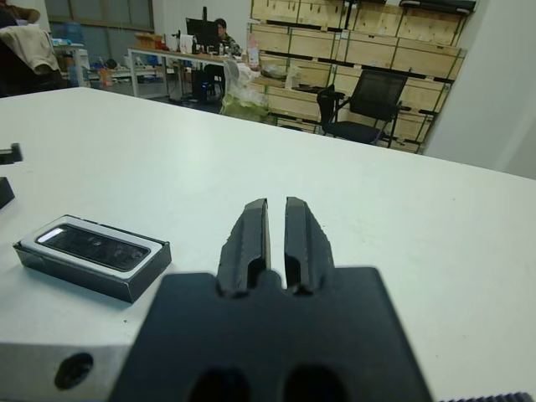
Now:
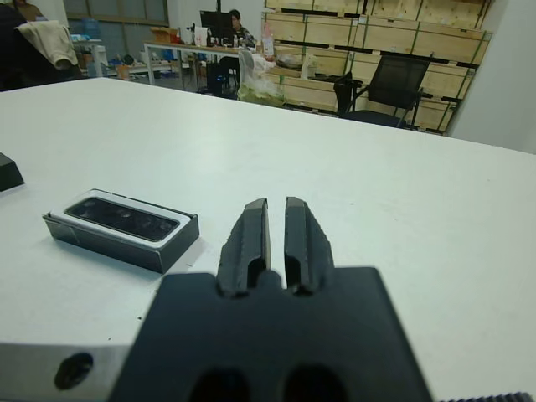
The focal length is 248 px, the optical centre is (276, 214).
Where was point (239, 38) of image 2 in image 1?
[225, 47]
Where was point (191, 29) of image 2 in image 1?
[176, 36]
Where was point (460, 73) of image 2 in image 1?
[436, 87]
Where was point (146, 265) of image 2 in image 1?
[116, 295]
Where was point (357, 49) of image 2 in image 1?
[339, 63]
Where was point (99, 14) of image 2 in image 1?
[82, 18]
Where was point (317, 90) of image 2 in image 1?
[301, 100]
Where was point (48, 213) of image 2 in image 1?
[19, 242]
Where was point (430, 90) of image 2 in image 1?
[409, 103]
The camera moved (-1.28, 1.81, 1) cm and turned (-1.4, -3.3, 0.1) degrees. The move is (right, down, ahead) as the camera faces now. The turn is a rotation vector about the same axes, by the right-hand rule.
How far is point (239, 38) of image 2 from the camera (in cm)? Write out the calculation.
In image 1: (225, 47)
Lens distortion: small
Corrected for the turn = (225, 47) rotated by (1.4, 3.3, -0.1) degrees = (239, 40)
Shift in y = 40 − 38 = 2 px, too small to triangulate
Depth by eye ≈ 339.0 cm
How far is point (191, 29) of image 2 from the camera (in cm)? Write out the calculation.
In image 1: (176, 36)
Lens distortion: small
Corrected for the turn = (176, 36) rotated by (1.4, 3.3, -0.1) degrees = (190, 31)
Shift in y = 31 − 29 = 2 px, too small to triangulate
Depth by eye ≈ 320.9 cm
